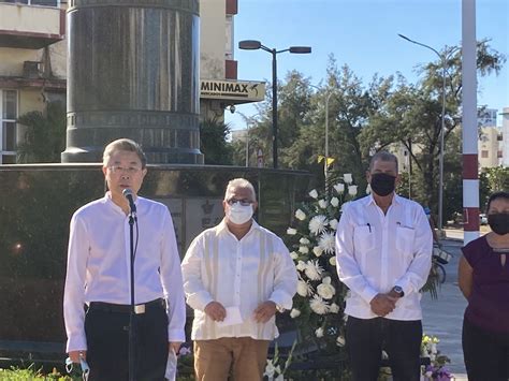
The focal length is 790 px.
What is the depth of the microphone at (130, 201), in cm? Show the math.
Edge pixels: (126, 188), (135, 212)
Real span across the view ≈ 11.9 cm
Span in the image = √((135 - 126)² + (212 - 188)²) = 26 px
Depth = focal length · real span / span in the image = 790 · 11.9 / 26 = 361.6 cm
